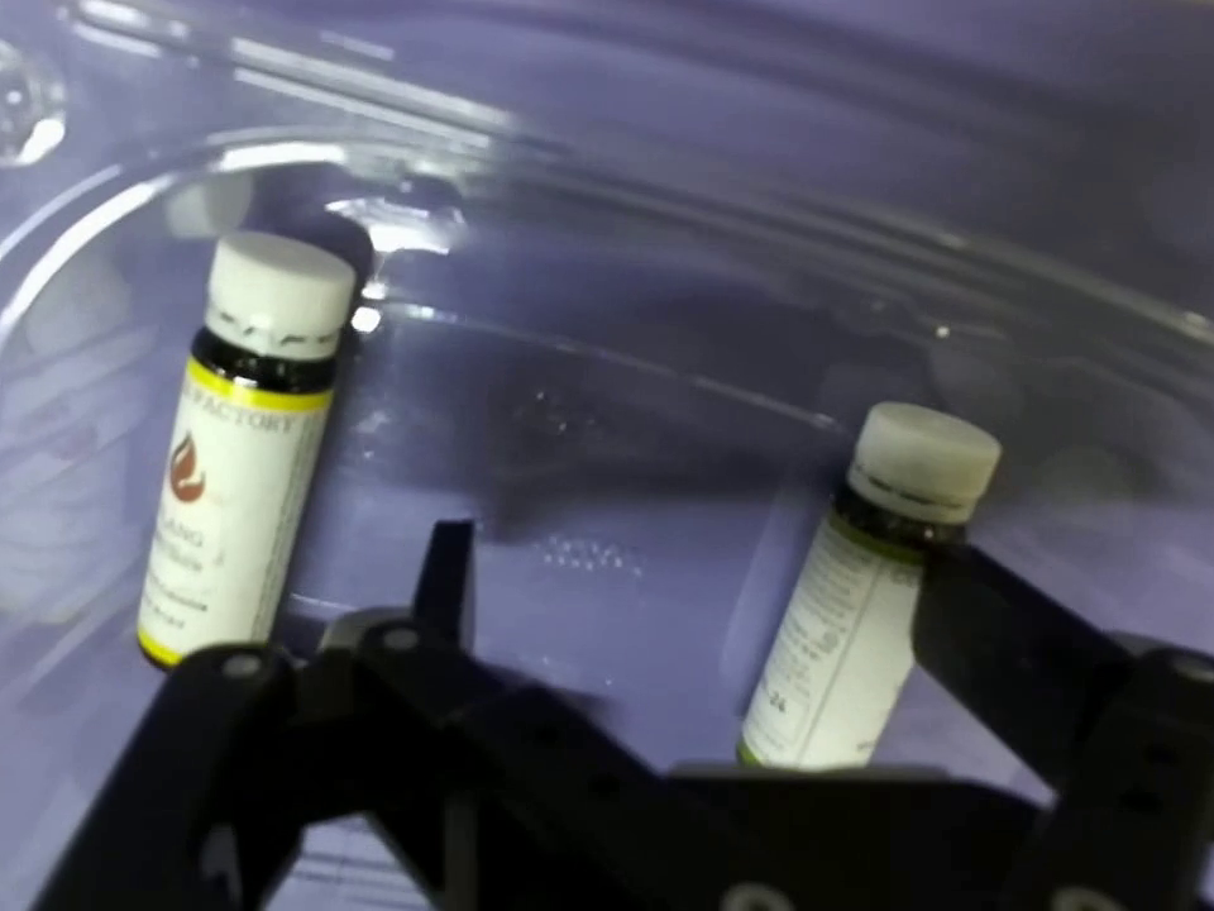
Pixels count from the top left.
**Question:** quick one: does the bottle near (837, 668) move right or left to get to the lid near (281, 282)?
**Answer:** left

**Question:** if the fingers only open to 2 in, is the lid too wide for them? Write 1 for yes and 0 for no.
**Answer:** 0

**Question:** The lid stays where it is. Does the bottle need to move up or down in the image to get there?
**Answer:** up

